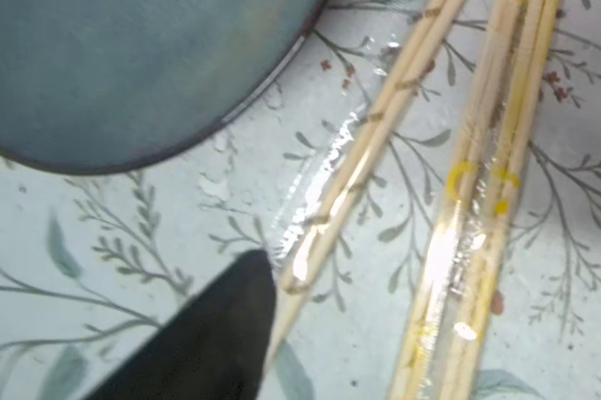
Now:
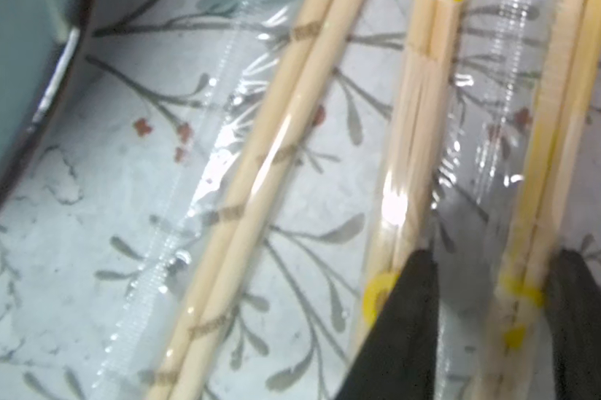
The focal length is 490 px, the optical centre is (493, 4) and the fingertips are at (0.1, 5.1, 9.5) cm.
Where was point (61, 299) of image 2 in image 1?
[259, 170]
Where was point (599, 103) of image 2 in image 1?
[599, 71]
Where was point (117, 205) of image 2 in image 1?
[303, 112]
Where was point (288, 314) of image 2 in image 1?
[397, 191]
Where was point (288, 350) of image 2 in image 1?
[394, 215]
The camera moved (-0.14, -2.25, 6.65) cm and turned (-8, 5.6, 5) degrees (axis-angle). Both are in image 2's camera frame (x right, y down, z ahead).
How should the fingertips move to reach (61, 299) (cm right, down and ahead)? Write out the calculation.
Same point in image 1: (259, 170)
Lens distortion: small
Corrected for the turn = (259, 170) rotated by (8, -5.6, -5) degrees = (221, 125)
Shift in y = 125 − 299 = -174 px
Pixels from centre = 125 − 4 = 121 px
Depth = (focal length × move down − pixels from centre × move ahead) / shift = (490 × (-2.25) − 121 × 6.65) / (-174) = (-1102.5 − 804.65) / (-174) = -1907.15 / (-174) = 11.0 cm
Right of the camera ≈ -9.8 cm
Down from the camera ≈ 6.3 cm
Offset = (right, down, depth) − fingertips = (-9.8, 6.3, 11.0) − (0.1, 5.1, 9.5) = (-9.9, 1.2, 1.5) cm
Would closing now pinch that exact spot? no
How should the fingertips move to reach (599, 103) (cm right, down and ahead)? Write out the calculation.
Same point in image 1: (599, 71)
Lens distortion: small
Corrected for the turn = (599, 71) rotated by (8, -5.6, -5) degrees = (551, -6)
Shift in y = -6 − 103 = -109 px
Pixels from centre = -6 − 4 = -10 px
Depth = (focal length × move down − pixels from centre × move ahead) / shift = (490 × (-2.25) − (-10) × 6.65) / (-109) = (-1102.5 − (-66.5)) / (-109) = -1036 / (-109) = 9.5 cm
Right of the camera = (x − centre x) × depth / focal length = (599 − 493) × 9.5 / 490 = 2.1 cm
Down from the camera = (y − centre y) × depth / focal length = (103 − 4) × 9.5 / 490 = 1.9 cm
Offset = (right, down, depth) − fingertips = (2.1, 1.9, 9.5) − (0.1, 5.1, 9.5) = (2.0, -3.2, 0.0) cm
Would closing now pinch that exact spot? no
